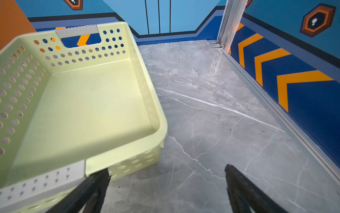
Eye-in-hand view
Aiming the tool tip at the green basket @ (x=73, y=55) without moving forward requires 19.9 cm left and 6.1 cm up.
The image puts the green basket @ (x=73, y=55) at a depth of 25.3 cm.
